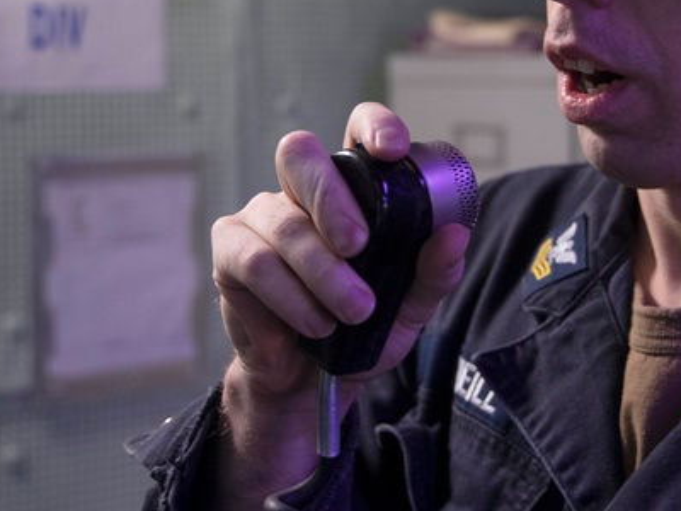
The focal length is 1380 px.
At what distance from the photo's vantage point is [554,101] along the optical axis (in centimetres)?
303

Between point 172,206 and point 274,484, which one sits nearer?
point 274,484

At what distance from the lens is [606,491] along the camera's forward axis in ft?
4.54

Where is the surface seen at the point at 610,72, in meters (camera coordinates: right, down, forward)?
(0.27, -0.19, 1.39)

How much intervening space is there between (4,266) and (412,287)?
2.03m

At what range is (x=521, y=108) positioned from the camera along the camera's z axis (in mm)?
3132

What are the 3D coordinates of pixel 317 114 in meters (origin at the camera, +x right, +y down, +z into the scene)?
(-0.06, -0.36, 3.53)

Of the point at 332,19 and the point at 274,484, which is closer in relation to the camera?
the point at 274,484

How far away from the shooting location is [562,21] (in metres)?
1.40

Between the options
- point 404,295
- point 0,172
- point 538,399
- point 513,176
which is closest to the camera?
point 404,295

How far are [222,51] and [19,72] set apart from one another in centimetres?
51

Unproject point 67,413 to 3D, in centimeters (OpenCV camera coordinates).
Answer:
(-62, 36, 325)

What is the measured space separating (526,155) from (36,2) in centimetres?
116

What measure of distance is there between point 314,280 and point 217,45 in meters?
2.24

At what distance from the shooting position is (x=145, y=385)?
3.32 m

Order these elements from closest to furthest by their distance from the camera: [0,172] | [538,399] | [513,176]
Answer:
1. [538,399]
2. [513,176]
3. [0,172]

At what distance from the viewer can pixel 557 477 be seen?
4.64 ft

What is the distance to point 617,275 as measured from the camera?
60.1 inches

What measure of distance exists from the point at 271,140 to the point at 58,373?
2.51 feet

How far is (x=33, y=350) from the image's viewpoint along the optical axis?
3.18m

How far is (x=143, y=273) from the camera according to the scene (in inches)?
130

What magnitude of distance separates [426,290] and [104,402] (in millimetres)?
2133

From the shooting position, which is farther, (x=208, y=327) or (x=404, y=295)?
(x=208, y=327)
